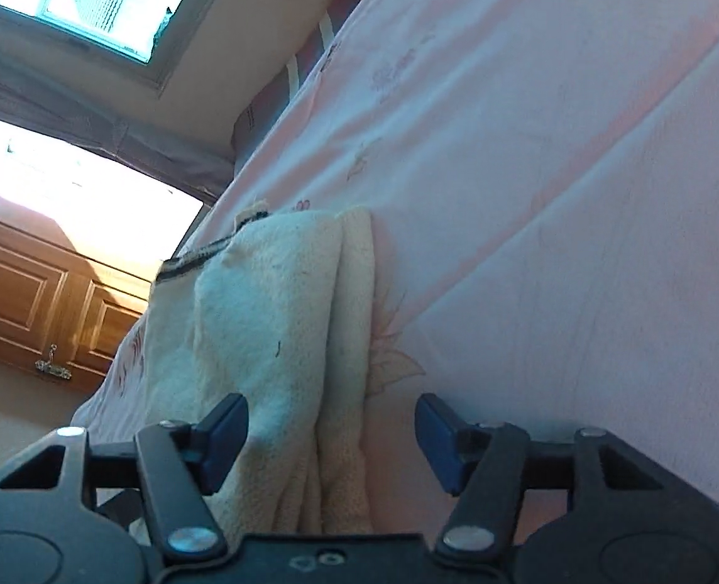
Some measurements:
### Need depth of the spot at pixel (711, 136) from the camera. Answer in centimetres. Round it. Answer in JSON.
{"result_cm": 9}

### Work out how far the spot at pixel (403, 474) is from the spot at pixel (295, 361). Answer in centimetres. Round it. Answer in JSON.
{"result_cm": 5}

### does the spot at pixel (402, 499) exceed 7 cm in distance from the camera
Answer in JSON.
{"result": true}

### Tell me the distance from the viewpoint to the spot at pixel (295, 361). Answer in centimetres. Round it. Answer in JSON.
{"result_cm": 15}

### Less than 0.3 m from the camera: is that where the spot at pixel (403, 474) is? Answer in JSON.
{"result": true}

